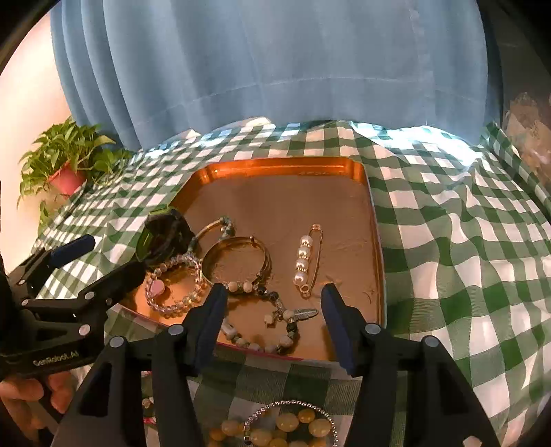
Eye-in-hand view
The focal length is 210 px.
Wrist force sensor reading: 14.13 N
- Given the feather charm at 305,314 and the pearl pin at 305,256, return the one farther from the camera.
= pearl pin
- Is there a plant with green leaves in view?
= Yes, there is a plant with green leaves in view.
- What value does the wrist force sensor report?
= The wrist force sensor reports 14.13 N.
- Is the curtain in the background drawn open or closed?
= The curtain appears to be closed.
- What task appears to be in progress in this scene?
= Someone appears to be using a gripper to sort or collect pieces of jewellery.
